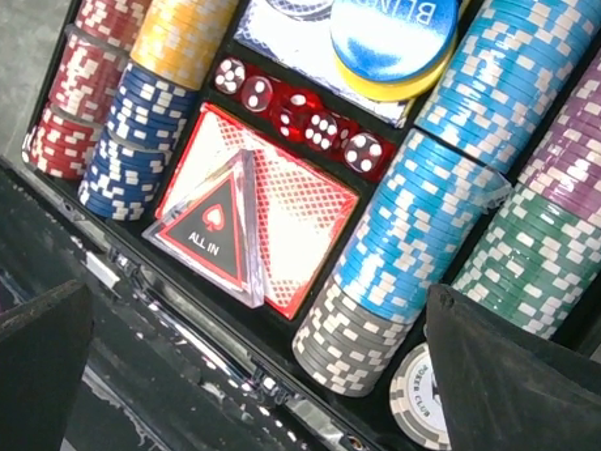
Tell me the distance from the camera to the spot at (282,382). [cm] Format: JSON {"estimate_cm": 25.3}
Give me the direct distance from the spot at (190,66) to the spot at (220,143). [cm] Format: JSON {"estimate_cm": 3.9}
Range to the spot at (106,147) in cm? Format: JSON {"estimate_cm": 27.7}
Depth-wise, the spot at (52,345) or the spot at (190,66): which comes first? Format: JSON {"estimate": "spot at (52,345)"}
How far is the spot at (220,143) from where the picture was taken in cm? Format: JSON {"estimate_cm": 27.0}
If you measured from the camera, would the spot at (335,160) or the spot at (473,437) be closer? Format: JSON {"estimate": "spot at (473,437)"}
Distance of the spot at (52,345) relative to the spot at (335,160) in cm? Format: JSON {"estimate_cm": 15.8}
